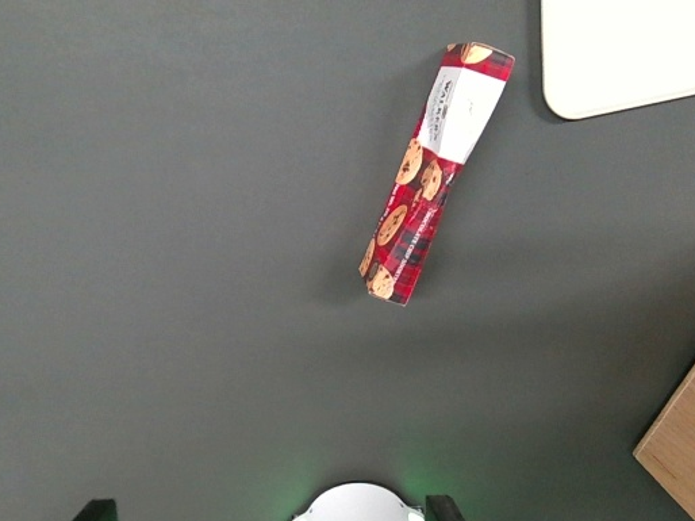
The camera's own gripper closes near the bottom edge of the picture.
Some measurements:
Measured from the fingertips, the red cookie box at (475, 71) is 40.7 centimetres away.
